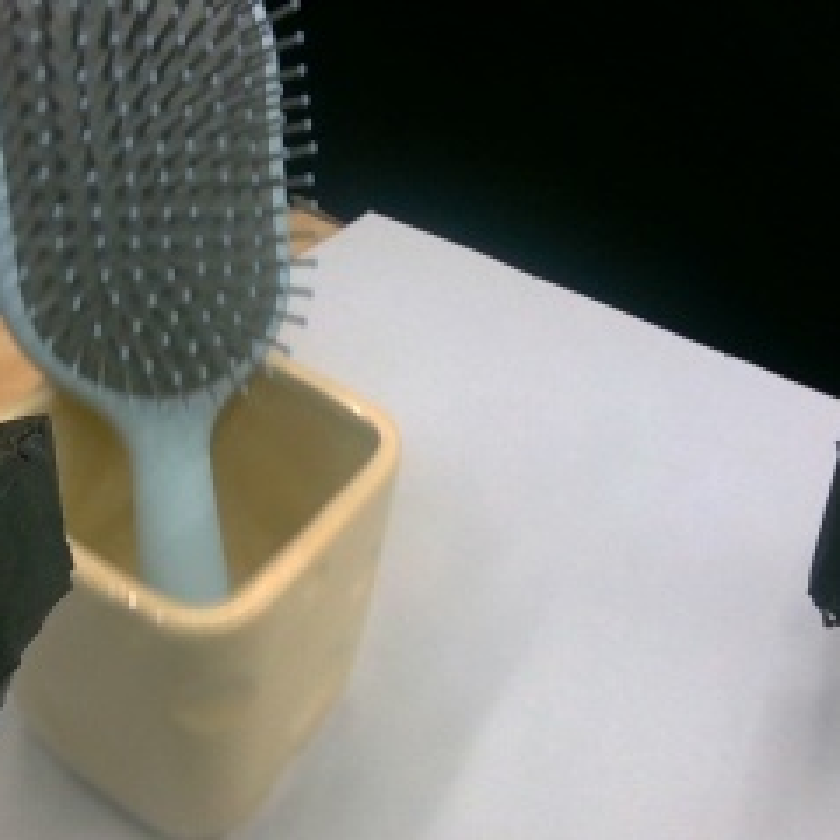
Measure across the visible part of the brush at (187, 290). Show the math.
Physical size ≈ 6.8 cm
Opposite edges: (0, 312), (288, 279)
Size in the image = √((288 − 0)² + (312 − 279)²) = 290 px
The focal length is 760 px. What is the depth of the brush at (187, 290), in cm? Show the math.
Distance = focal length × physical size ÷ size in the image = 760 × 6.8 ÷ 290 = 17.8 cm
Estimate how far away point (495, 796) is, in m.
0.24
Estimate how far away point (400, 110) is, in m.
0.61
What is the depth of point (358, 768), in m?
0.24
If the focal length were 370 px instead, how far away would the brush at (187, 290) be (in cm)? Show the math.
Distance = focal length × physical size ÷ size in the image = 370 × 6.8 ÷ 290 = 8.7 cm
